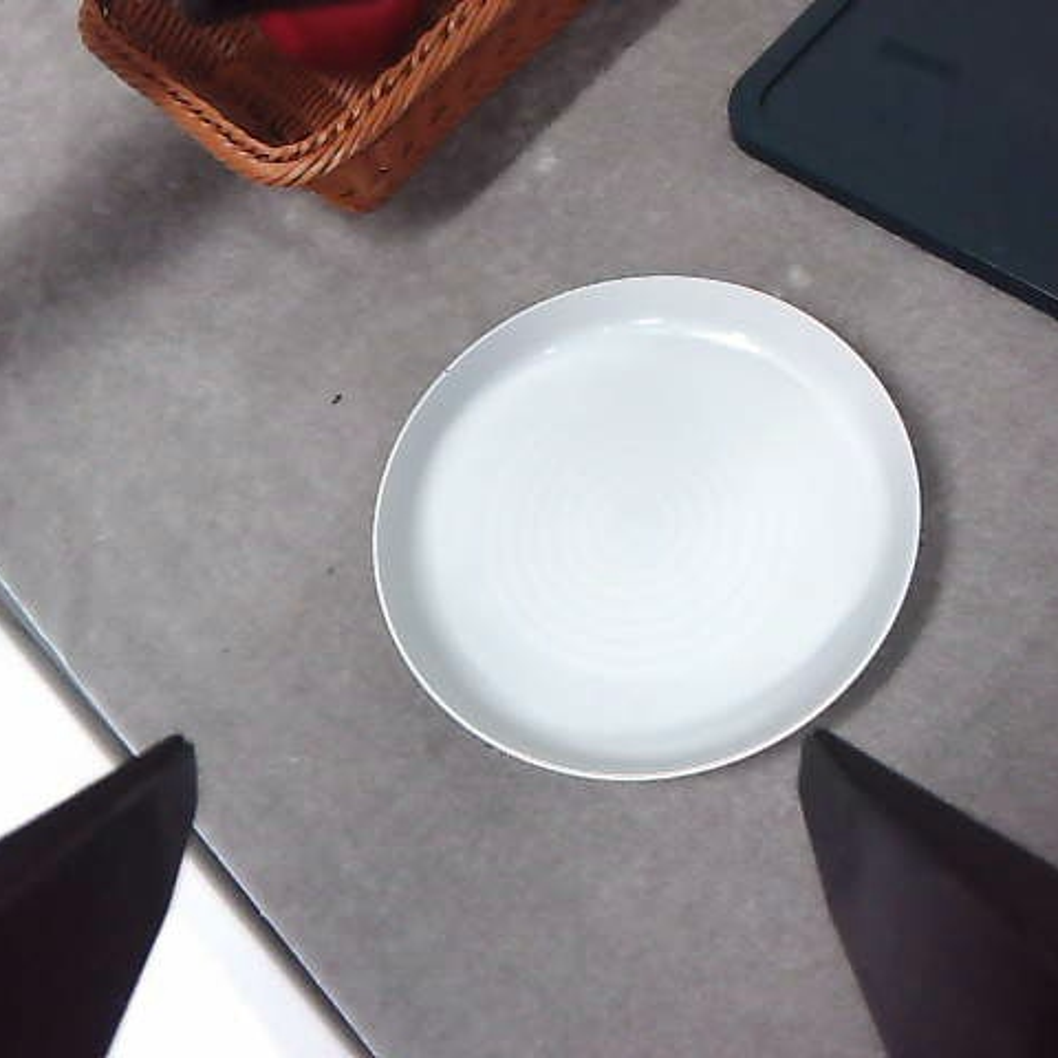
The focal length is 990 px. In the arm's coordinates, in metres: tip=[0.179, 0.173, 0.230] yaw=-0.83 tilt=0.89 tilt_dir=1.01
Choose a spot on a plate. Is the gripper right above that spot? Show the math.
Plate: at (649, 512)
Spot straight below the gripper: (708, 928)
Offset right in the picture ≈ -0.007 m
Offset up in the picture ≈ 0.136 m
Picture right, in the arm's axes = (cos(yaw), sin(yaw)) = (cos(-0.83), sin(-0.83)) = (0.675, -0.738)
Picture up, in the arm's axes = (-sin(yaw), cos(yaw)) = (0.738, 0.675)
Move = offset right × picture right + offset up × picture up = -0.007 × (0.675, -0.738) + 0.136 × (0.738, 0.675) = (0.096, 0.097) m
Target = tip + move = (0.179, 0.173) + (0.096, 0.097) = (0.275, 0.270) m
Distance to move = √(0.096² + 0.097²) = 0.136 m
Lined up (within 0.02 m)? 0.136 ≥ 0.02, so no
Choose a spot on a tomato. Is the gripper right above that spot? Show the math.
Tomato: at (360, 34)
Spot straight below the gripper: (708, 928)
Offset right in the picture ≈ -0.117 m
Offset up in the picture ≈ 0.374 m
Picture right, in the arm's axes = (cos(yaw), sin(yaw)) = (cos(-0.83), sin(-0.83)) = (0.675, -0.738)
Picture up, in the arm's axes = (-sin(yaw), cos(yaw)) = (0.738, 0.675)
Move = offset right × picture right + offset up × picture up = -0.117 × (0.675, -0.738) + 0.374 × (0.738, 0.675) = (0.197, 0.339) m
Target = tip + move = (0.179, 0.173) + (0.197, 0.339) = (0.376, 0.512) m
Distance to move = √(0.197² + 0.339²) = 0.392 m
Lined up (within 0.02 m)? 0.392 ≥ 0.02, so no
